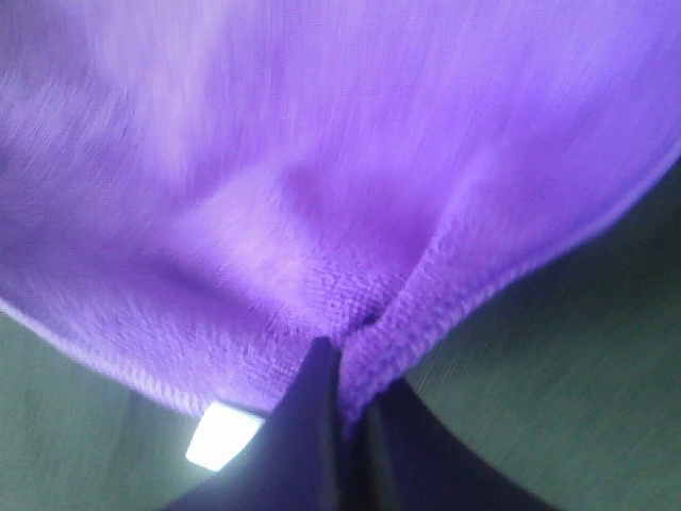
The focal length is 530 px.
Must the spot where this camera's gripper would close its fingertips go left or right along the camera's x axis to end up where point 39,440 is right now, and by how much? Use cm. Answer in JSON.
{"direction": "left", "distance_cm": 15.3}

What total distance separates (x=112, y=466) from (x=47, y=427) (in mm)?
42

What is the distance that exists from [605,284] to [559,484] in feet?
0.23

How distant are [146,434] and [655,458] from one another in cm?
20.5

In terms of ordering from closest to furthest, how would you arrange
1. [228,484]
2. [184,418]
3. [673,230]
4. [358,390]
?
[228,484], [358,390], [673,230], [184,418]

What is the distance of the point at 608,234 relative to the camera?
0.16 m

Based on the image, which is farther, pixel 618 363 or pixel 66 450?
pixel 66 450

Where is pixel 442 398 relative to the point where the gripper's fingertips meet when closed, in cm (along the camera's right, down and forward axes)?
(3.6, 2.7, 7.2)

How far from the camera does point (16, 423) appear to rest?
10.95 inches

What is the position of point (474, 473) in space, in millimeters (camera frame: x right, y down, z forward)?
(17, 30, 68)

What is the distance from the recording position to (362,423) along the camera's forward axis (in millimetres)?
88

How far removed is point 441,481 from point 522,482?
14.2 cm

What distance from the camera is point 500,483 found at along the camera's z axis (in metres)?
0.07

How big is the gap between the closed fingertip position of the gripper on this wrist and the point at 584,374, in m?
0.10

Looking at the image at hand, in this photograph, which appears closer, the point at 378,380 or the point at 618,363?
the point at 378,380

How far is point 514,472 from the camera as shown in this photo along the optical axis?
0.19 meters

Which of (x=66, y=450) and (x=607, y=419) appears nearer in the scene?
(x=607, y=419)

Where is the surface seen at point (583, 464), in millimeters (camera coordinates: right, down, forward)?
(80, 75, 178)

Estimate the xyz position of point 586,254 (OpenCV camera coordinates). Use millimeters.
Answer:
(76, 5, 166)

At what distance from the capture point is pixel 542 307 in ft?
0.57

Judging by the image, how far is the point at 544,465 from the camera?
7.20 inches

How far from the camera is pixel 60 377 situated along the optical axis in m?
0.26

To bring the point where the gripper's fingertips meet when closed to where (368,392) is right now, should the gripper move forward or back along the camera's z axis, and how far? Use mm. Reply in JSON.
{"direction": "back", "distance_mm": 30}

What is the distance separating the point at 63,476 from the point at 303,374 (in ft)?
0.79

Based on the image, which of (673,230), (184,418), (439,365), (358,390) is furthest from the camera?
(184,418)

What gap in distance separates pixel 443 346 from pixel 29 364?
20.8 cm

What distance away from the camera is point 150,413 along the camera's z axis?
0.24 metres
